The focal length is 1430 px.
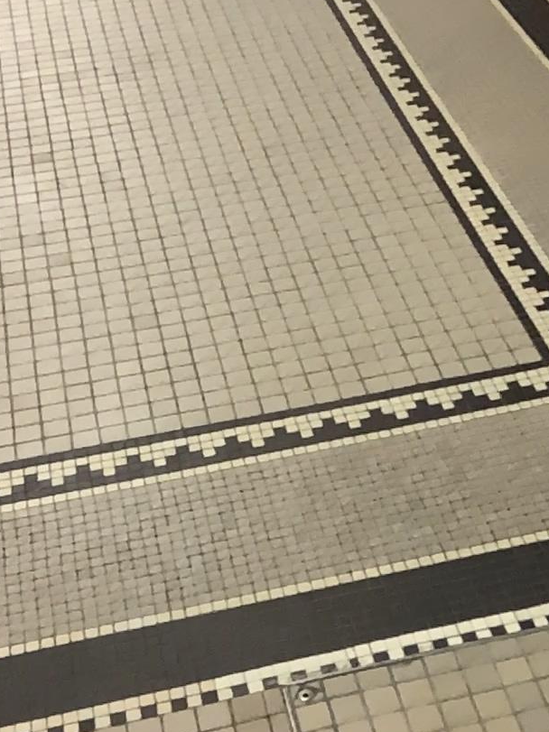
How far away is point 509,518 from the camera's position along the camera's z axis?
2095 millimetres

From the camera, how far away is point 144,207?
9.68 feet

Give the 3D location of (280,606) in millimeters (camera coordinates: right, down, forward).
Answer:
(8, 335, 1997)

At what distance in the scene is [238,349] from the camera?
8.27 ft

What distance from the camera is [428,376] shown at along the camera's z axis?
240cm

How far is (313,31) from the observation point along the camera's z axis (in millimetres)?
3603

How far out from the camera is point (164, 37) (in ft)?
11.9

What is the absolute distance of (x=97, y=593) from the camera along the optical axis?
2052 mm

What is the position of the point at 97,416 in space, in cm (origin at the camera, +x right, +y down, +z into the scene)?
(-29, 8, 239)

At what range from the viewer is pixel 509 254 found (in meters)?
2.68

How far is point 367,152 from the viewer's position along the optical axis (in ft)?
10.0
